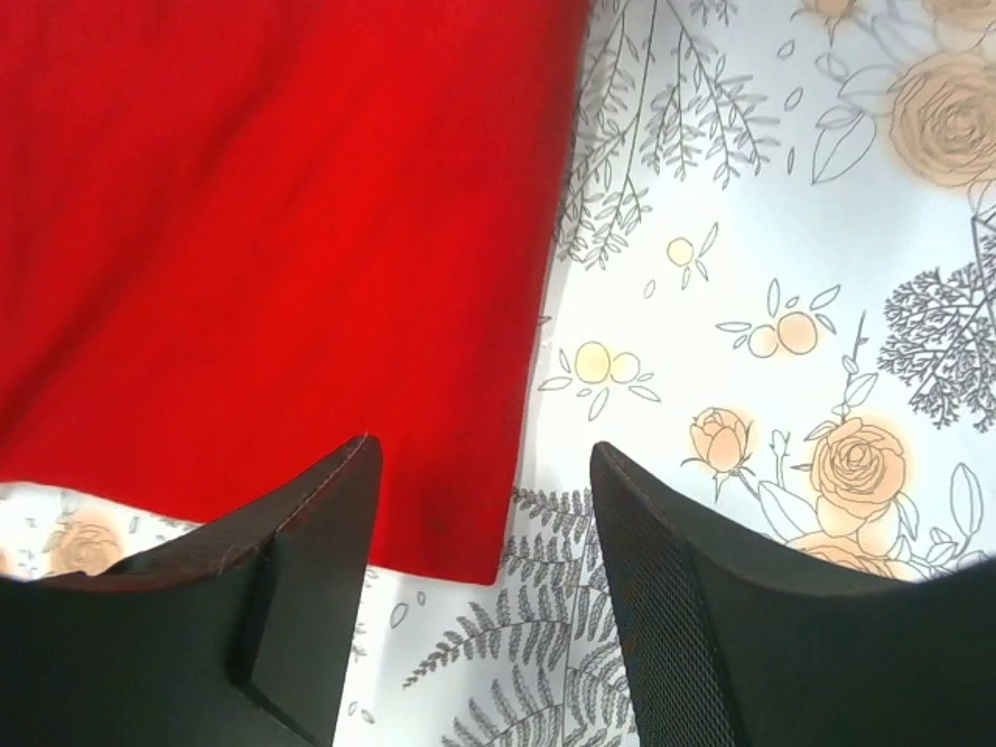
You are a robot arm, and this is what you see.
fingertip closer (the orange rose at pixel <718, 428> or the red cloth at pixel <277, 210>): the orange rose
